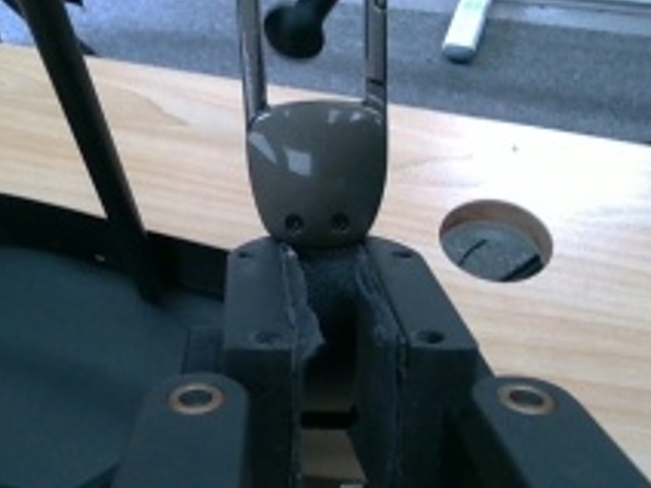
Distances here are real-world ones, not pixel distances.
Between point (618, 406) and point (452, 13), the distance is 148.5 cm.
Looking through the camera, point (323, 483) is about 9.8 cm away.
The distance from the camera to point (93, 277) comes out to 29.4 cm.
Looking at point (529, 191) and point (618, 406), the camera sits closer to point (618, 406).
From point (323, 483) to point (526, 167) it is 27.6 cm.
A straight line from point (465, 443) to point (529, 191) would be 27.4 cm long.
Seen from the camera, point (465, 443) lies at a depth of 7.5 cm.
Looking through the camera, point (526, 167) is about 34.5 cm away.
